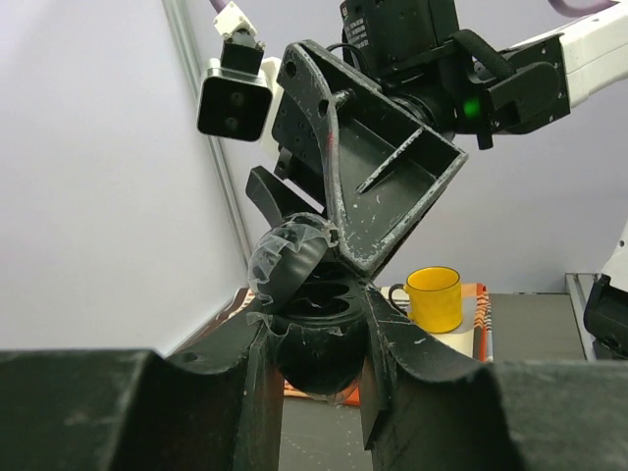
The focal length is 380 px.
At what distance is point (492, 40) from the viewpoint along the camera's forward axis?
0.66 metres

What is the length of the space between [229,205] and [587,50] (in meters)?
0.83

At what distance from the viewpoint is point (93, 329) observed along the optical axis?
0.67 metres

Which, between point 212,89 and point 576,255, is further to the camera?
point 576,255

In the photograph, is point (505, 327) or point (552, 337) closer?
point (552, 337)

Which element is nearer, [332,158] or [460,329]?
[332,158]

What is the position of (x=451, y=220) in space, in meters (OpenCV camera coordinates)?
(0.271, -0.032, 0.782)

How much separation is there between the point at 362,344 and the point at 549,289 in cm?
79.0

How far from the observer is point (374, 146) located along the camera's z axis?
174 millimetres

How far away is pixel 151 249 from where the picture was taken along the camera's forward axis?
785mm

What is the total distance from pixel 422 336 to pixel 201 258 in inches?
34.45

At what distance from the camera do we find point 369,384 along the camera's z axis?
0.343 ft

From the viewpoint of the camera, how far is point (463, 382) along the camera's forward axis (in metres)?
0.04

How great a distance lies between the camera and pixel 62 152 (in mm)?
634

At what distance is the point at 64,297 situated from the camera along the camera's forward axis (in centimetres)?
62.9

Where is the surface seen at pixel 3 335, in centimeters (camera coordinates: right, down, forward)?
(-45.9, 14.4, 55.1)

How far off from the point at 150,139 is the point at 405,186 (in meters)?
0.76

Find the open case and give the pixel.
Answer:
[314, 358]
